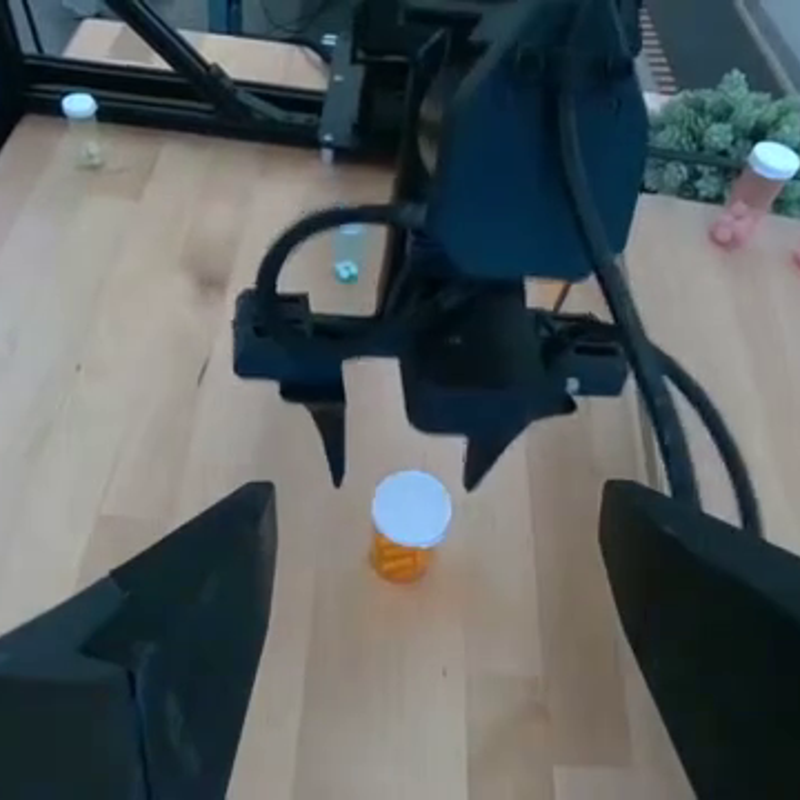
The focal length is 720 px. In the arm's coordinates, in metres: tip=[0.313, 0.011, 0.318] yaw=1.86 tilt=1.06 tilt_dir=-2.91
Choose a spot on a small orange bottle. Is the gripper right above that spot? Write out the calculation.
Small orange bottle: pixel (410, 530)
Spot straight below the gripper: below the image
Offset right in the image ≈ 0.033 m
Offset up in the image ≈ 0.143 m
Image right, in the arm's axes = (cos(yaw), sin(yaw)) = (cos(1.86), sin(1.86)) = (-0.285, 0.958)
Image up, in the arm's axes = (-sin(yaw), cos(yaw)) = (-0.958, -0.285)
Move = offset right * image right + offset up * image up = 0.033 * (-0.285, 0.958) + 0.143 * (-0.958, -0.285) = (-0.146, -0.009) m
Goal = tip + move = (0.313, 0.011) + (-0.146, -0.009) = (0.167, 0.002) m
Length of the move = sqrt((-0.146)^2 + (-0.009)^2) = 0.146 m
Lined up (within 0.02 m)? 0.146 >= 0.02, so no
